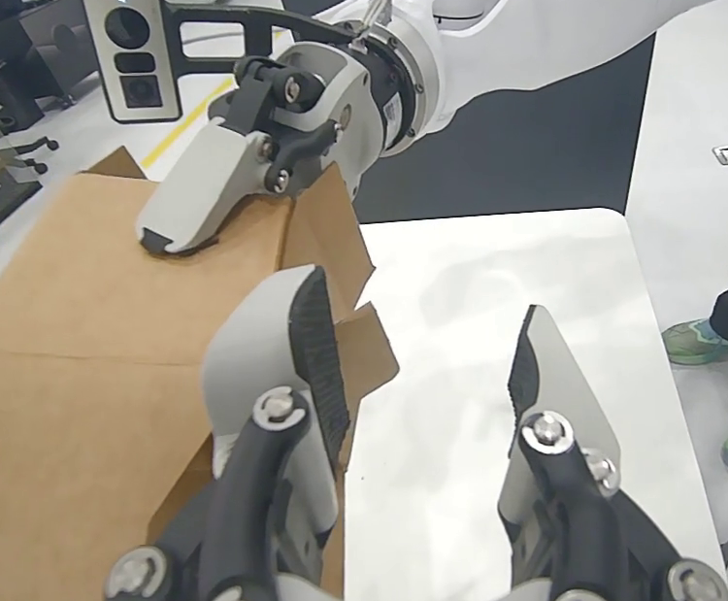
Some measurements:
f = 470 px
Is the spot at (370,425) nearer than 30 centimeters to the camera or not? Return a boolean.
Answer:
false
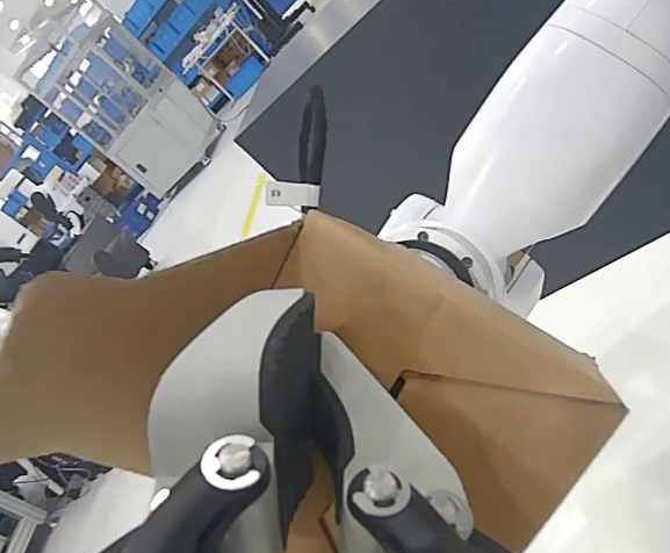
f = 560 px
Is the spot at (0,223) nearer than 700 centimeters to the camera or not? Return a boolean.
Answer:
true
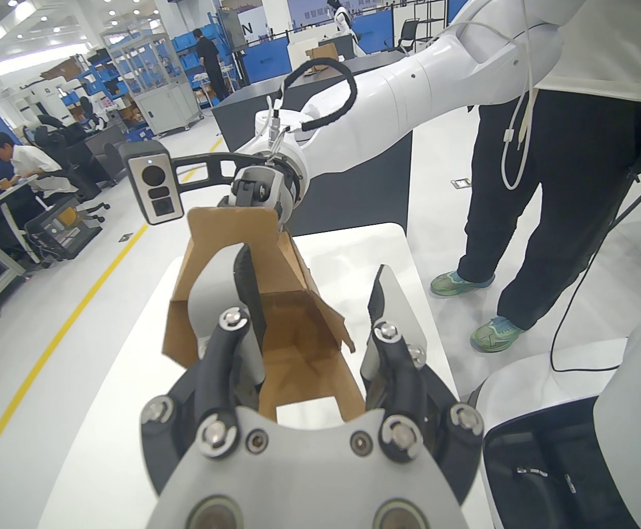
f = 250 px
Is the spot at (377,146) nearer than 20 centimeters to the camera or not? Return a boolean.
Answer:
false
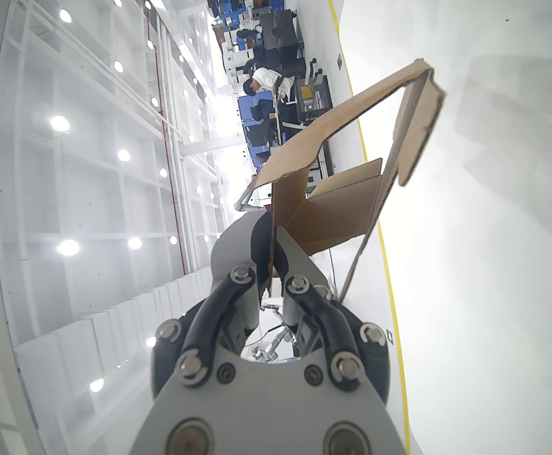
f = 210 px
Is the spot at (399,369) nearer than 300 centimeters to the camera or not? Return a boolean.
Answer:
true
